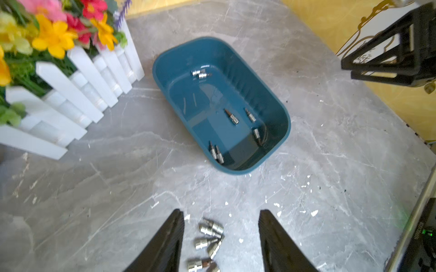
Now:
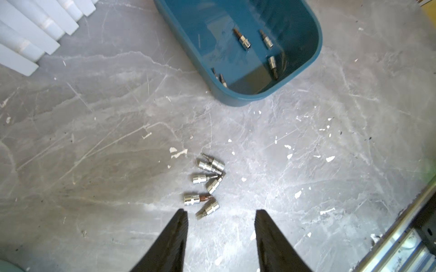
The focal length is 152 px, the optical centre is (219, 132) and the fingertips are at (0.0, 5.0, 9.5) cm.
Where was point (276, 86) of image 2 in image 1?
[263, 158]
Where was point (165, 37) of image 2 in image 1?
[172, 119]
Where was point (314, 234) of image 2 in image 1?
out of view
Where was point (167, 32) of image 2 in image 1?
[173, 114]
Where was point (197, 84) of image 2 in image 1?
[197, 155]
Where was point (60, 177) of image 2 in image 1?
[73, 253]
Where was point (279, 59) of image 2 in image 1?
[262, 131]
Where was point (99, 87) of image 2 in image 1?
[116, 164]
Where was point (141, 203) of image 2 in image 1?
out of view
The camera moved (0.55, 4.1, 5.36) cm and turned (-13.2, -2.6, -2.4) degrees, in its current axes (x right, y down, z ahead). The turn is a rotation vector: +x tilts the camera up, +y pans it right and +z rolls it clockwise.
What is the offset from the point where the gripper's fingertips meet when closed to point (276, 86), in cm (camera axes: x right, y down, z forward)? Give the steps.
In image 1: (263, 158)
Lens distortion: small, but non-square pixels can throw off triangulation
Estimated depth ~ 17.3 cm
Right of the camera ~ 6.5 cm
Down from the camera ~ -4.9 cm
From the fingertips = (right, down, depth) - fingertips = (6.5, -4.9, 17.3) - (0.0, 5.0, 9.5) = (6.5, -9.9, 7.8) cm
Between the fingers? no
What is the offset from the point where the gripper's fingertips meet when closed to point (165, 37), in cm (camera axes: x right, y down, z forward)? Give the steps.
In image 1: (172, 119)
Lens distortion: small, but non-square pixels can throw off triangulation
Estimated depth ~ 23.3 cm
Right of the camera ~ -8.2 cm
Down from the camera ~ -13.5 cm
From the fingertips = (right, down, depth) - fingertips = (-8.2, -13.5, 23.3) - (0.0, 5.0, 9.5) = (-8.2, -18.5, 13.8) cm
Between the fingers? no
